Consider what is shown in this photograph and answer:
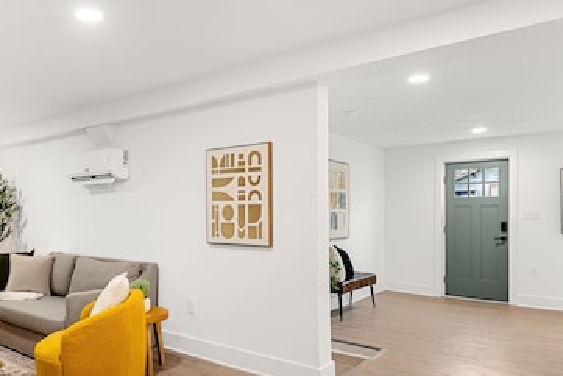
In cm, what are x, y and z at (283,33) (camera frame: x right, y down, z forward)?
(-1, -100, 303)

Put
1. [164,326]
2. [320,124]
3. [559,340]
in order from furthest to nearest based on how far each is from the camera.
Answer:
1. [559,340]
2. [164,326]
3. [320,124]

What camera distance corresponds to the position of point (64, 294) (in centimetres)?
453

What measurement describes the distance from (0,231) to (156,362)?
11.3ft

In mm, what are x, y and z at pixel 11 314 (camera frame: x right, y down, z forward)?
(-2482, 1164, 3781)

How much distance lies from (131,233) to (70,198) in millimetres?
1215

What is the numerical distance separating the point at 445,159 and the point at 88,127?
536cm

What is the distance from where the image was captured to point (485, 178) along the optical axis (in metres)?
7.30

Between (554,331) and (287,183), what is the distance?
3812 mm

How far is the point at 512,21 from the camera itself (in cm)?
266

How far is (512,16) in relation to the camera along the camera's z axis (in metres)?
2.66

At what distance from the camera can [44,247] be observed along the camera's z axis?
5.34 meters

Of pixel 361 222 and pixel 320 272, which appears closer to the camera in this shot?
pixel 320 272

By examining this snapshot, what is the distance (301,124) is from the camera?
3472 mm

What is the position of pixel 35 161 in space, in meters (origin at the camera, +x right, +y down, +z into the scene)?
(-3.25, -0.35, 5.54)

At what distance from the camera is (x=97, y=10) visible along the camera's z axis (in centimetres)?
250

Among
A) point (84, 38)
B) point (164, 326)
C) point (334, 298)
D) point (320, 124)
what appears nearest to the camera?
point (84, 38)

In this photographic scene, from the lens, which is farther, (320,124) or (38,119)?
(38,119)

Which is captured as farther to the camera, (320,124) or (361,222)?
(361,222)

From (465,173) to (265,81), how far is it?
4.94 meters

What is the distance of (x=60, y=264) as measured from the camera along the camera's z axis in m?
4.65

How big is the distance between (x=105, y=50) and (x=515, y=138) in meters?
5.98

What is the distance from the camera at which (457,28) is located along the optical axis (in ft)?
9.18
